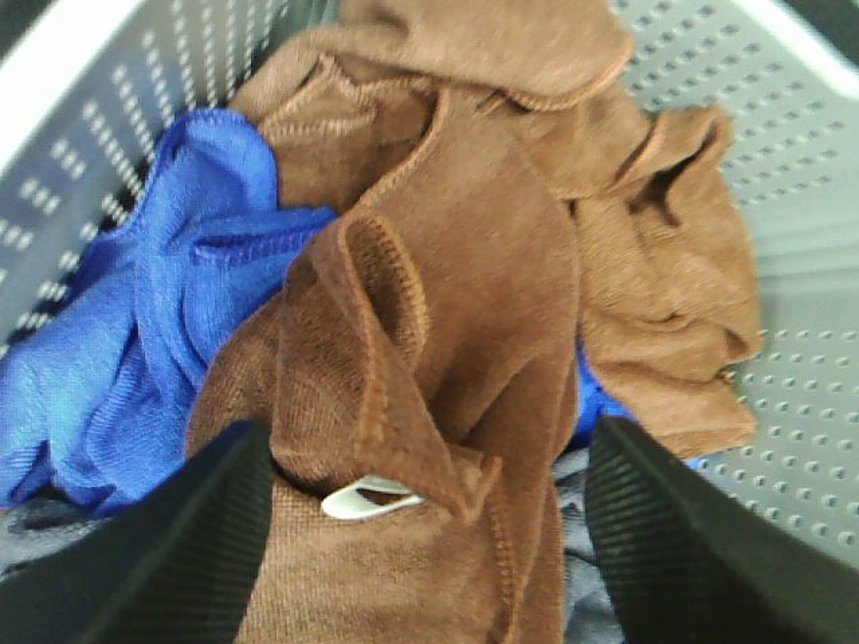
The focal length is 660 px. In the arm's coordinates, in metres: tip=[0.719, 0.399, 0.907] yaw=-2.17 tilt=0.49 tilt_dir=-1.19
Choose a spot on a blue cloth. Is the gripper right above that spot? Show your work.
Blue cloth: pixel (99, 389)
Spot straight below the gripper: (421, 462)
Offset right in the image ~ -0.068 m
Offset up in the image ~ 0.004 m
Image right, in the arm's axes = (cos(yaw), sin(yaw)) = (cos(-2.17), sin(-2.17)) = (-0.564, -0.826)
Image up, in the arm's axes = (-sin(yaw), cos(yaw)) = (0.826, -0.564)
Move = offset right * image right + offset up * image up = -0.068 * (-0.564, -0.826) + 0.004 * (0.826, -0.564) = (0.042, 0.054) m
New position = tip + move = (0.719, 0.399) + (0.042, 0.054) = (0.761, 0.453) m
Length of the move = sqrt(0.042**2 + 0.054**2) = 0.068 m
Lined up (within 0.02 m)? 0.068 >= 0.02, so no
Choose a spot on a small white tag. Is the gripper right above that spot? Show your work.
Small white tag: pixel (344, 503)
Spot straight below the gripper: (421, 462)
Offset right in the image ~ -0.006 m
Offset up in the image ~ -0.018 m
Image right, in the arm's axes = (cos(yaw), sin(yaw)) = (cos(-2.17), sin(-2.17)) = (-0.564, -0.826)
Image up, in the arm's axes = (-sin(yaw), cos(yaw)) = (0.826, -0.564)
Move = offset right * image right + offset up * image up = -0.006 * (-0.564, -0.826) + (-0.018) * (0.826, -0.564) = (-0.011, 0.015) m
New position = tip + move = (0.719, 0.399) + (-0.011, 0.015) = (0.708, 0.414) m
Length of the move = sqrt((-0.011)**2 + 0.015**2) = 0.019 m
Lined up (within 0.02 m)? 0.019 < 0.02, so yes
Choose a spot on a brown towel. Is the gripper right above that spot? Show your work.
Brown towel: pixel (454, 365)
Spot straight below the gripper: (421, 462)
Offset right in the image ~ 0.036 m
Offset up in the image ~ 0.011 m
Image right, in the arm's axes = (cos(yaw), sin(yaw)) = (cos(-2.17), sin(-2.17)) = (-0.564, -0.826)
Image up, in the arm's axes = (-sin(yaw), cos(yaw)) = (0.826, -0.564)
Move = offset right * image right + offset up * image up = 0.036 * (-0.564, -0.826) + 0.011 * (0.826, -0.564) = (-0.011, -0.036) m
New position = tip + move = (0.719, 0.399) + (-0.011, -0.036) = (0.708, 0.363) m
Length of the move = sqrt((-0.011)**2 + (-0.036)**2) = 0.038 m
Lined up (within 0.02 m)? 0.038 >= 0.02, so no
